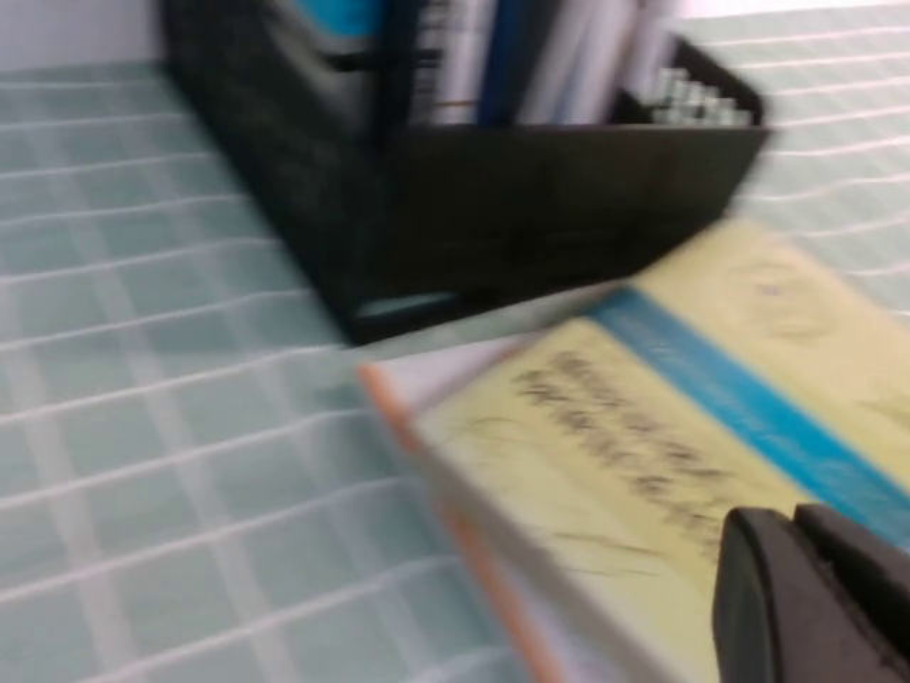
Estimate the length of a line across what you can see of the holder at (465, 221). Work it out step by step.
Real size ≈ 27.5 cm
Edge pixels: (232, 164), (724, 210)
Size in pixels = √((724 − 232)² + (210 − 164)²) = 494 px
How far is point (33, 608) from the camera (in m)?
0.298
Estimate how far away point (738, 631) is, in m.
0.106
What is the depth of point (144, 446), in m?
0.353
